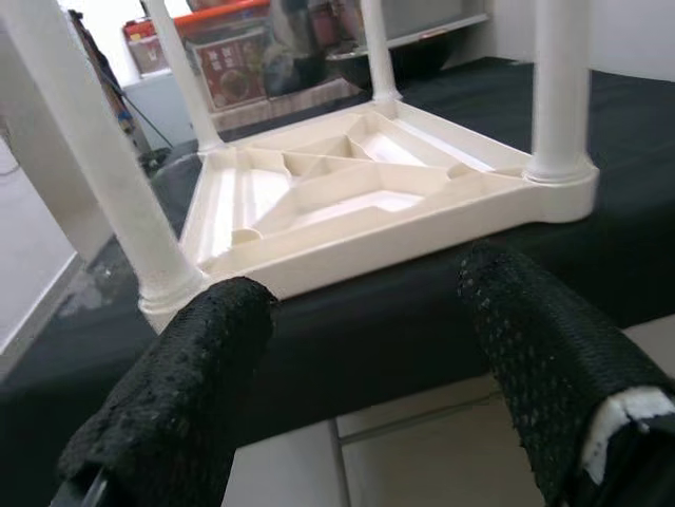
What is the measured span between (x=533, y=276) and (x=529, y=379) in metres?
0.020

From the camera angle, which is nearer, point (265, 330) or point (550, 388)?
point (550, 388)

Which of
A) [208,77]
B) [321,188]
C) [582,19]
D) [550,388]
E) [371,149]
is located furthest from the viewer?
[208,77]

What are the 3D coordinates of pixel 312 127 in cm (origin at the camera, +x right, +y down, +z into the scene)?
(-5.1, -21.8, 74.1)

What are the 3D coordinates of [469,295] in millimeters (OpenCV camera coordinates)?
(29, 9, 99)

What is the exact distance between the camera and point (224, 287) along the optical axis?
0.089m

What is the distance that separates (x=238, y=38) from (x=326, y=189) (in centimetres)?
102.6

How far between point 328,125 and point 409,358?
512 millimetres

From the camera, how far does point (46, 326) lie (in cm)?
38.8

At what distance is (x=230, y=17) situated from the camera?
4.116ft

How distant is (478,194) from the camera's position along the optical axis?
1.228 feet

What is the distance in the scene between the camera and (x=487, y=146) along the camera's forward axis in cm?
46.6

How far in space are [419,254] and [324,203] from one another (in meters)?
0.181

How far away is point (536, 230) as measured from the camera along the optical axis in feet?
1.096

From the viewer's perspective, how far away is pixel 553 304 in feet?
0.238

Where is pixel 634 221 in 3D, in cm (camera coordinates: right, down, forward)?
(22.8, -2.6, 33.5)

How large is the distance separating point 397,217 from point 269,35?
1.145m

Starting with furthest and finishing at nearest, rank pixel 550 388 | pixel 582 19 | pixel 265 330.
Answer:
pixel 582 19 > pixel 265 330 > pixel 550 388

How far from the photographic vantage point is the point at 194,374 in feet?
0.212

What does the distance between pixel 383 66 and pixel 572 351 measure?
2.483 ft

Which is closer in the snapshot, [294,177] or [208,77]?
[294,177]

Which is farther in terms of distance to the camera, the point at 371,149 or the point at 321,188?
the point at 371,149

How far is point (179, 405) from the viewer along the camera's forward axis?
0.198 ft
